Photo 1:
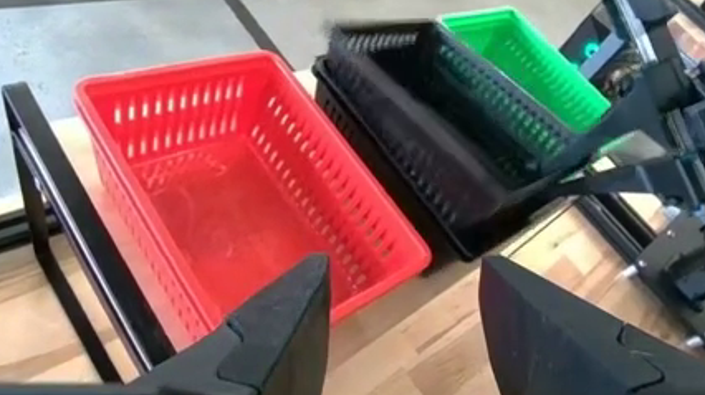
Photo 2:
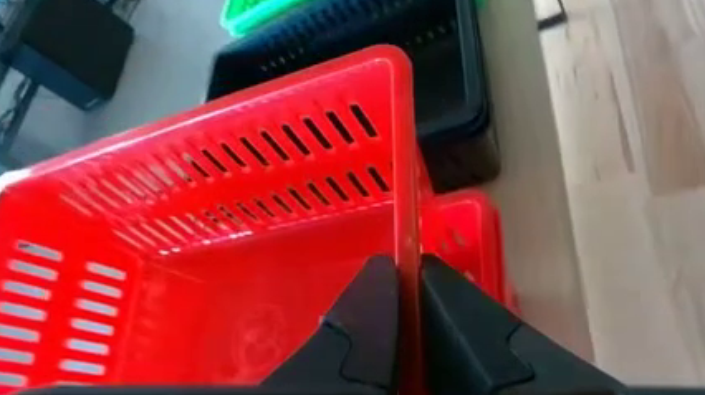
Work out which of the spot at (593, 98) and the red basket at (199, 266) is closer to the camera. The red basket at (199, 266)
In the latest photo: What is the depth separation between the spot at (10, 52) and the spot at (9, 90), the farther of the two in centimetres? Approx. 64.1 cm
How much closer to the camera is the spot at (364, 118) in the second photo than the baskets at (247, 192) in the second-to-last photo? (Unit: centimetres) 18.0 cm
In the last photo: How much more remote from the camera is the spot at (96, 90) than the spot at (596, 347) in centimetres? Approx. 279.2 cm
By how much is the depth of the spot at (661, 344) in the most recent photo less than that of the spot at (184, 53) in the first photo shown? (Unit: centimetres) 155.5 cm
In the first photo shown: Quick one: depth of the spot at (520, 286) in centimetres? Approx. 8.8 cm
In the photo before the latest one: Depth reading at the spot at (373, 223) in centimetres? Approx. 28.6 cm
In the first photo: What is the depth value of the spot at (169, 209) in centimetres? Approx. 29.7 cm
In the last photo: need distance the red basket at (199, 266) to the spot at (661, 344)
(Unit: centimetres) Approx. 26.9 cm
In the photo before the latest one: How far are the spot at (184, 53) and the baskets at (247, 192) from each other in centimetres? Approx. 170.1 cm
